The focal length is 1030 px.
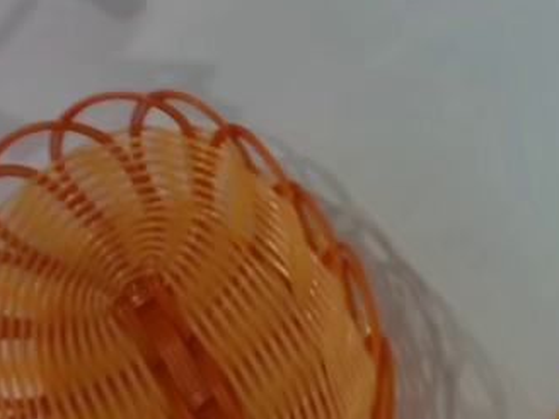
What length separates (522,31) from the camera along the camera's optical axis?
13.59 inches

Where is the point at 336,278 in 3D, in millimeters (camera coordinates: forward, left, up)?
(280, -15, -19)

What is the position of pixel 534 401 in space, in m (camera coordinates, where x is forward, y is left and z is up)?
(0.280, -0.070, -0.053)

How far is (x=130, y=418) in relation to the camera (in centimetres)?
31.4

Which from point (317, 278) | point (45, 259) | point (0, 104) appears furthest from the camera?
point (0, 104)

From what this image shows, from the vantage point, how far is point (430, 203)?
12.74 inches

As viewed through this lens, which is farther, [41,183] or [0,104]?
[0,104]

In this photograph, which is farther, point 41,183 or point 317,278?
point 41,183

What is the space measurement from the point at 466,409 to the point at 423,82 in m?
0.118

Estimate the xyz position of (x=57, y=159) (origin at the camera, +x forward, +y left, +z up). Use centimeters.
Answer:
(34.5, 7.2, 1.7)

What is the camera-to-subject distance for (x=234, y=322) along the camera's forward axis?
31.9cm

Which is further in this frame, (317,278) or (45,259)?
(45,259)

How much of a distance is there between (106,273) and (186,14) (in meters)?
0.118

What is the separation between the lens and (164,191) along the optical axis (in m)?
0.341

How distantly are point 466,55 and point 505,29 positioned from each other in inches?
0.64

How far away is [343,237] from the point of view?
329 millimetres

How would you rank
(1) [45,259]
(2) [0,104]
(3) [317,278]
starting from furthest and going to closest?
(2) [0,104] → (1) [45,259] → (3) [317,278]

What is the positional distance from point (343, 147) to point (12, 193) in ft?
0.369

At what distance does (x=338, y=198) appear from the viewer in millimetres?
338

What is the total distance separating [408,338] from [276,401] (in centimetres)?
4.2

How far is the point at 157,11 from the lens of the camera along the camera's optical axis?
0.414 m

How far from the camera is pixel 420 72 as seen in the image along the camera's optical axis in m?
0.352

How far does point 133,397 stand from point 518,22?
0.578 ft
